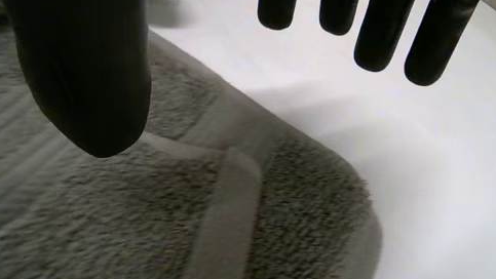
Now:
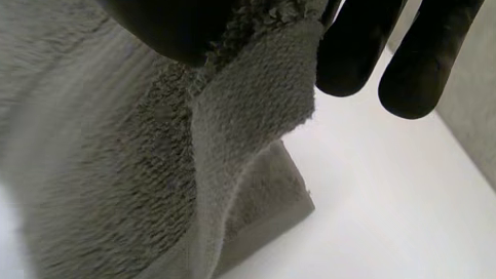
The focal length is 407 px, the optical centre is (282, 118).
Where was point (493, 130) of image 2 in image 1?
out of view
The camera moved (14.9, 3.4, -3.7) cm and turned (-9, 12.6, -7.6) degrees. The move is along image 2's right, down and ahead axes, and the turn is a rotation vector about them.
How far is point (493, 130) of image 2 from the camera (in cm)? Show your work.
Match in image 1: out of view, so can't triangulate
Depth ≈ 59.4 cm
